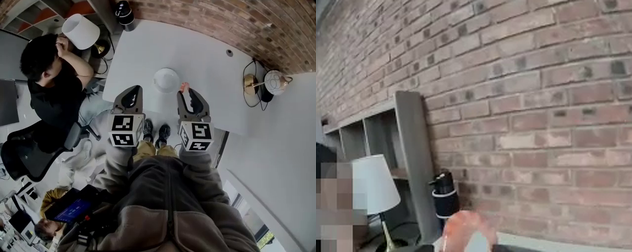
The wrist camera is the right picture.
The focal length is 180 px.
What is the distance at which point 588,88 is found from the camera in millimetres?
458

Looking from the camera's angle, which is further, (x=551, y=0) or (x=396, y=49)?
(x=396, y=49)

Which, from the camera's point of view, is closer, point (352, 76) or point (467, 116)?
point (467, 116)

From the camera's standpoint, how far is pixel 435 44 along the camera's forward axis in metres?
0.703

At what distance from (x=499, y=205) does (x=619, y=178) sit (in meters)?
0.392

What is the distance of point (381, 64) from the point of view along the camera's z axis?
894mm

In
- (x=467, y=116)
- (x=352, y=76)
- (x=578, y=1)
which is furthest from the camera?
(x=352, y=76)

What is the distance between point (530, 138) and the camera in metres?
0.547

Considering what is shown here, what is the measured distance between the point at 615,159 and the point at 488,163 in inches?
15.34

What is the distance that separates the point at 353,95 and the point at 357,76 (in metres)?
0.130

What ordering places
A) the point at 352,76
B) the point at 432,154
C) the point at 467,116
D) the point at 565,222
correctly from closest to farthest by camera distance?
the point at 565,222 < the point at 467,116 < the point at 432,154 < the point at 352,76

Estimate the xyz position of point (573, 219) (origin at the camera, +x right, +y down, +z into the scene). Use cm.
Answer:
(31.0, 27.5, 48.4)

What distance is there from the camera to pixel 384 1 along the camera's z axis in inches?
33.66

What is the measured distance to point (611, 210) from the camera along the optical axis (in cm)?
42.8

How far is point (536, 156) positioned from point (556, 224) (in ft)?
0.752

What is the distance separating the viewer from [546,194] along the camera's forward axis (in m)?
0.529

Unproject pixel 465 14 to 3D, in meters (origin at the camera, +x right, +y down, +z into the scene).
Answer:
(-0.024, -0.398, 0.624)

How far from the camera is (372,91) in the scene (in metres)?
0.954

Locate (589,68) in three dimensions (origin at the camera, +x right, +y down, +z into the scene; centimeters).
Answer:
(30.4, -16.1, 45.2)

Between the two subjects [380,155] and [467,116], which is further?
[467,116]

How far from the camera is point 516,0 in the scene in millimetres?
533

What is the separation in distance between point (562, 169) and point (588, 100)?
20.3cm

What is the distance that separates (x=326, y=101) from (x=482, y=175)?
159.1 cm
